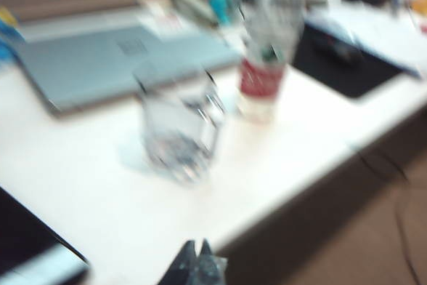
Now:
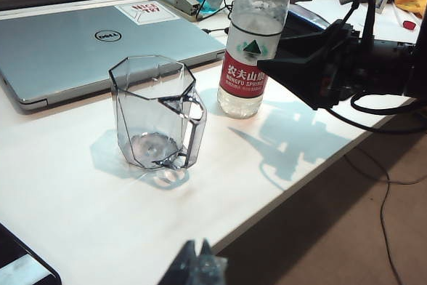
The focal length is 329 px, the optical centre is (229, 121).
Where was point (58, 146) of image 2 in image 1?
[90, 148]
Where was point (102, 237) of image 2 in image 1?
[132, 229]
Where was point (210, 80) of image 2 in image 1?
[229, 87]
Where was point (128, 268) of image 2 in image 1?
[156, 258]
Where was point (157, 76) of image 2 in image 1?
[179, 82]
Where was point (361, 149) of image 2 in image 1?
[381, 153]
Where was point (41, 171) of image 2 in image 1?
[75, 171]
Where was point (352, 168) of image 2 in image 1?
[372, 173]
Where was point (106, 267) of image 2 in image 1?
[136, 257]
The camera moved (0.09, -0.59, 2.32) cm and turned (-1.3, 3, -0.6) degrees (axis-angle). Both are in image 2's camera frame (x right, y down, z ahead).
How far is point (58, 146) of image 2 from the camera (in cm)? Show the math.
Match in image 1: (90, 148)
Lens distortion: small
With the camera's turn undone = (90, 148) rotated by (1.3, -3, 0.6) degrees = (69, 139)
Disparity in x = 69 - 58 = 11 px
Pixels from centre = 69 - 229 = -160 px
Depth = (focal length * move right - pixels from centre * move ahead) / disparity = (329 * 0.09 - (-160) * 2.32) / 11 = (29.61 - (-371.2)) / 11 = 400.81 / 11 = 36.4 cm
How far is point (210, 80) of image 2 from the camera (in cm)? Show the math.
Match in image 1: (229, 87)
Lens distortion: small
With the camera's turn undone = (229, 87) rotated by (1.3, -3, 0.6) degrees = (212, 79)
Disparity in x = 212 - 210 = 2 px, too small to triangulate
Depth ~ 51.9 cm
